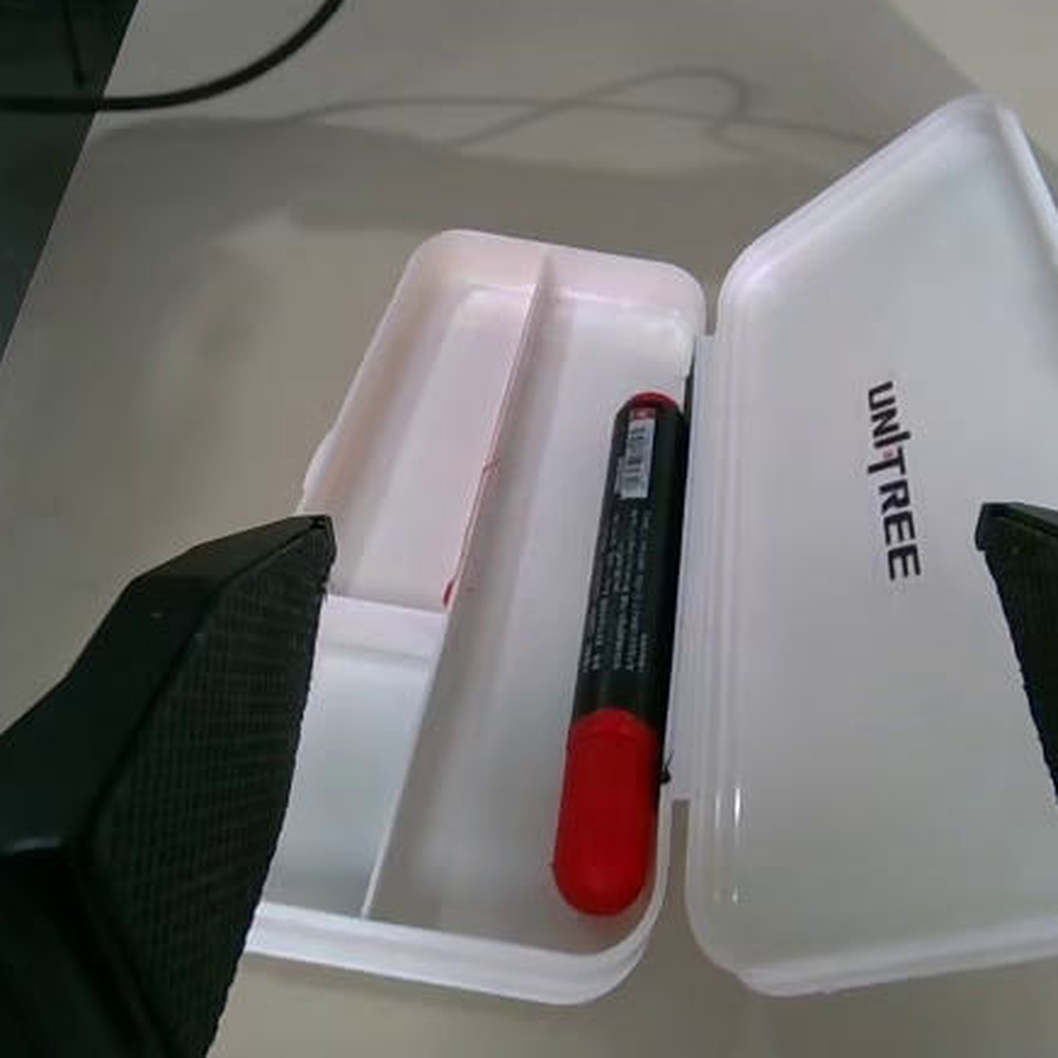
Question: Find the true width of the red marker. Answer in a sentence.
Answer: Measured across, the red marker comes to 1.9 cm.

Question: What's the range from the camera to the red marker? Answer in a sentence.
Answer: The depth at the red marker is 18.5 cm.

